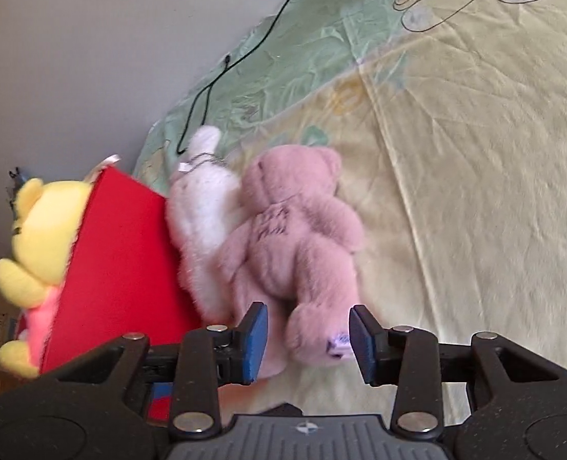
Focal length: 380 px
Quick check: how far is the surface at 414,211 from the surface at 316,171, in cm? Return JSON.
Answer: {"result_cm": 7}
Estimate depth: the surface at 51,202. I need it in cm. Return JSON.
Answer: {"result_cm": 26}
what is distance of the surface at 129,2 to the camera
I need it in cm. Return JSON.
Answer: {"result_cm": 55}
